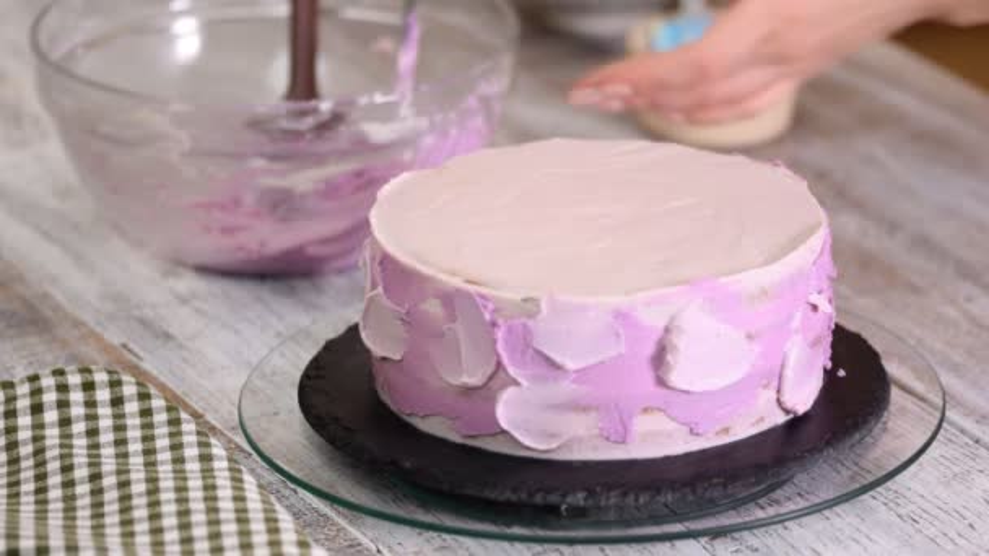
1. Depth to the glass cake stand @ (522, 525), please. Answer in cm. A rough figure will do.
around 99 cm
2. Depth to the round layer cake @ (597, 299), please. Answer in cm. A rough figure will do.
around 96 cm
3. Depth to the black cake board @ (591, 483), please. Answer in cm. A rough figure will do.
around 98 cm
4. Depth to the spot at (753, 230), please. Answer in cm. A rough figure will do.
around 102 cm
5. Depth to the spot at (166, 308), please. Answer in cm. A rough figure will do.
around 127 cm
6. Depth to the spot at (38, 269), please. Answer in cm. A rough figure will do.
around 133 cm
